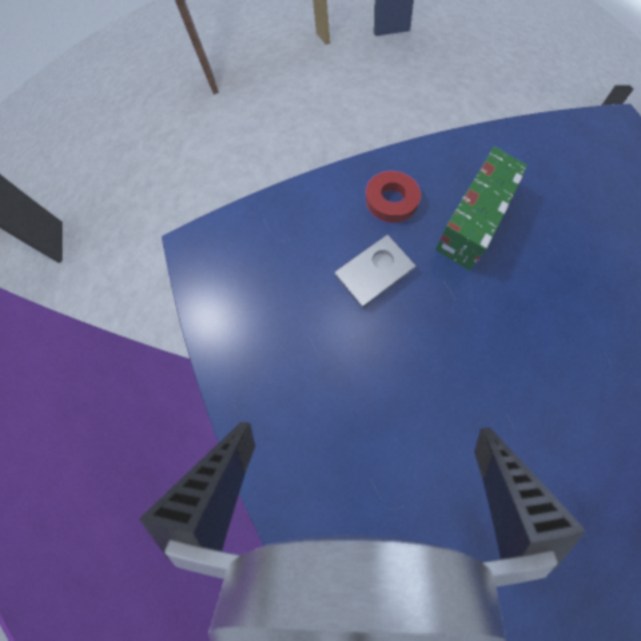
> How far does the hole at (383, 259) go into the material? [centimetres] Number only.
1.1
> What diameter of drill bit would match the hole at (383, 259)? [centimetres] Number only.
2.5
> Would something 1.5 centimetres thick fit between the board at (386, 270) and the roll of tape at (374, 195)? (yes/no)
Yes.
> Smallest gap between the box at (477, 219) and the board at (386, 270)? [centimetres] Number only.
3.9
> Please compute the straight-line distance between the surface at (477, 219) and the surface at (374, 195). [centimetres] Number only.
13.2
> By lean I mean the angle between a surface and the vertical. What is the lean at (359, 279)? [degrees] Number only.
90
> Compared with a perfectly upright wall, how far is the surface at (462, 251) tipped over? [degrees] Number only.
0
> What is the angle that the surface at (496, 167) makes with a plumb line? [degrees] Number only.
90
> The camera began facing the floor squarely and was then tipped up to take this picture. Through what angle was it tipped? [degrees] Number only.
15
